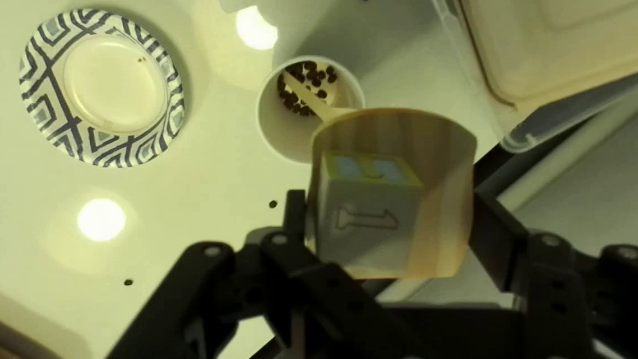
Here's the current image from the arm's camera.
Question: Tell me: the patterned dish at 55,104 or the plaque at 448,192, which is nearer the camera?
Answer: That would be the plaque.

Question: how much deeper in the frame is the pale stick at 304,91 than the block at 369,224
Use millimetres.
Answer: My estimate is 257 mm.

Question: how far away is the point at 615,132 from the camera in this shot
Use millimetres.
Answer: Looks like 458 mm.

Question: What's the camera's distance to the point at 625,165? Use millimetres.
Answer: Roughly 423 mm.

